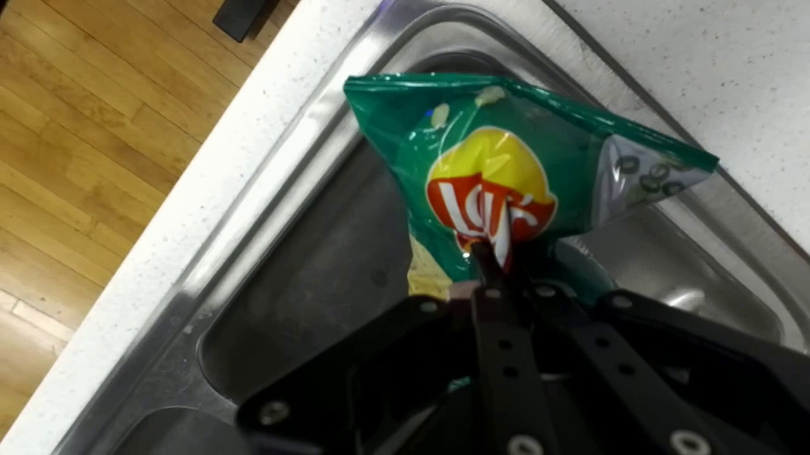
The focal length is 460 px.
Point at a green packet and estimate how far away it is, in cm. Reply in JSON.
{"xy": [521, 166], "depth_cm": 13.9}
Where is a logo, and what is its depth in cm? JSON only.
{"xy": [490, 198], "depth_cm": 14.1}
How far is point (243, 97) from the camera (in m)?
0.314
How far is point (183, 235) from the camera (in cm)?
34.6
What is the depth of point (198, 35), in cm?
109.5
